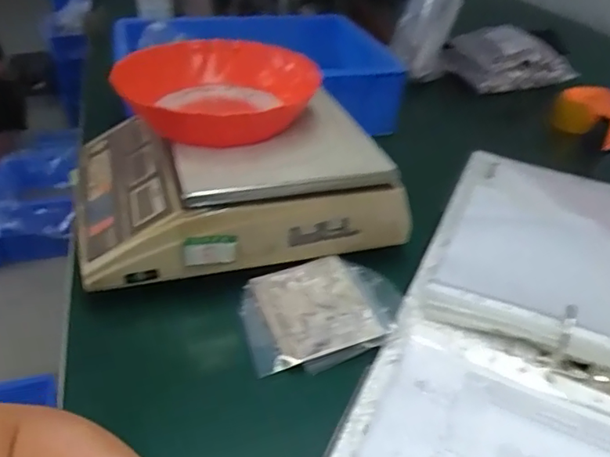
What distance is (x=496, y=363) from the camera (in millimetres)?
450

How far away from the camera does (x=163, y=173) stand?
0.521 m

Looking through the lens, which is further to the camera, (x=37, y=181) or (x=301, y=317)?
(x=37, y=181)

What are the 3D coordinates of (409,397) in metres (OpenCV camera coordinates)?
(0.083, 0.134, 0.424)

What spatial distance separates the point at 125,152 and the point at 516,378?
440mm

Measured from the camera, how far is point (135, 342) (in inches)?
20.63

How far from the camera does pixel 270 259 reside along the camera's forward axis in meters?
0.516

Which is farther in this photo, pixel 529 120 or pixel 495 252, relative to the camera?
pixel 529 120

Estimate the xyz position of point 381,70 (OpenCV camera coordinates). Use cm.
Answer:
(10.7, -22.2, 74.6)

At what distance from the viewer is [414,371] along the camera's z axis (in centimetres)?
44.4

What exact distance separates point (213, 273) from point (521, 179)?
41.7 centimetres

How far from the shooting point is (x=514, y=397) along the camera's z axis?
426 millimetres

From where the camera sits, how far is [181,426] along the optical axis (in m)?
0.591

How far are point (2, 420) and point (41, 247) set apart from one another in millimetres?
1253

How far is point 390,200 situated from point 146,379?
12.31 inches

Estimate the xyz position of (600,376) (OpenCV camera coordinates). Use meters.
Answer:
(0.238, 0.119, 0.436)

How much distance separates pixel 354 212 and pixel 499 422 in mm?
220

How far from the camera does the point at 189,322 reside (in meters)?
0.529

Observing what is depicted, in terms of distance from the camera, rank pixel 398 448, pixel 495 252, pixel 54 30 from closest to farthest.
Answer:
pixel 398 448, pixel 495 252, pixel 54 30

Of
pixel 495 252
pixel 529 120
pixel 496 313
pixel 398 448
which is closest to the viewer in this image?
pixel 398 448

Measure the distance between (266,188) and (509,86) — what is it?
66.5cm

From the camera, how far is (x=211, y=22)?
2.643 feet

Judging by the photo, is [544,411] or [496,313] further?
[496,313]
